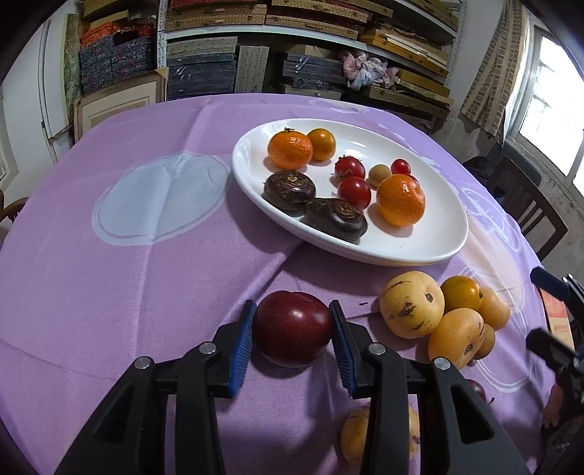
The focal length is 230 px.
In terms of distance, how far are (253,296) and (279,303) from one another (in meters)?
0.04

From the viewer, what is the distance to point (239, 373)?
0.07 m

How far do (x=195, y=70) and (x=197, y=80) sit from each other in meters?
0.07

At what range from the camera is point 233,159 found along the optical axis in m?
0.18

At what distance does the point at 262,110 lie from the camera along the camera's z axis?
0.40 meters

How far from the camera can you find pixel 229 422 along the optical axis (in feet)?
0.29

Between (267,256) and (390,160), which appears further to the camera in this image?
(390,160)

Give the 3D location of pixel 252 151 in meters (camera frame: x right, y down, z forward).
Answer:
(-0.042, -0.101, 0.215)

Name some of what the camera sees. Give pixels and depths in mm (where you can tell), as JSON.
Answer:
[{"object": "white plate", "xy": [420, 252]}, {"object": "dark red plum", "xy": [292, 329], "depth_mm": 94}, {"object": "dark chair", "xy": [526, 197]}]

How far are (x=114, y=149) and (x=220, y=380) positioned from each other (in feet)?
1.31

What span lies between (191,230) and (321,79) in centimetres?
132.3

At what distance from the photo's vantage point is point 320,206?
0.15 metres

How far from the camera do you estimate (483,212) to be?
0.28 m

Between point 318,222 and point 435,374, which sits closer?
point 435,374

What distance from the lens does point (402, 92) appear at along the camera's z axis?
3.429 ft

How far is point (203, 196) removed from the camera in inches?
7.90

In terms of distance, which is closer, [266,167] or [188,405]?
[188,405]

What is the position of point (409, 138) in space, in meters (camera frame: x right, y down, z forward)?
(0.284, -0.269, 0.446)
